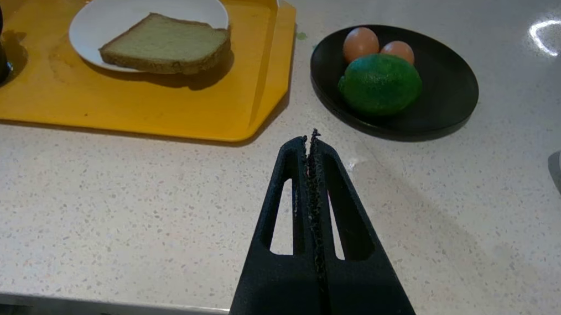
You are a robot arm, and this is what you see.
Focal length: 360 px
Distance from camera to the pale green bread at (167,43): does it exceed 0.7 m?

No.

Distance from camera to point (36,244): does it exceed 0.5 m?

No.

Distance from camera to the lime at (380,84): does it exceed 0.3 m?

Yes.

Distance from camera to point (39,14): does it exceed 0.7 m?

No.

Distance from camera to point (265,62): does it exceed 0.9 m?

No.

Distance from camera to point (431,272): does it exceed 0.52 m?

No.

